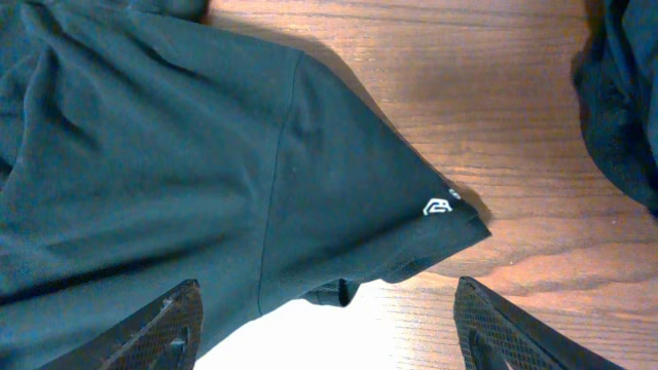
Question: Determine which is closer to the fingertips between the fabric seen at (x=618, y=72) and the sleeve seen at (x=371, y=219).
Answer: sleeve

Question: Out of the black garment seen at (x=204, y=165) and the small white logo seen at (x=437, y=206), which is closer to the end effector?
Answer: small white logo

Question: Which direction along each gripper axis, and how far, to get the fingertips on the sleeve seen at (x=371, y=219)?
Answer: 0.031 m right, 0.049 m down, 0.131 m forward

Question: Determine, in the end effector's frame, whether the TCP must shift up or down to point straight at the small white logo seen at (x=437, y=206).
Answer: down

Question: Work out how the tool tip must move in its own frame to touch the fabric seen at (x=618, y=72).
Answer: 0.169 m right, 0.050 m up, 0.130 m forward

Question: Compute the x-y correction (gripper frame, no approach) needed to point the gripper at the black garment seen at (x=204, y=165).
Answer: 0.095 m left, 0.024 m down

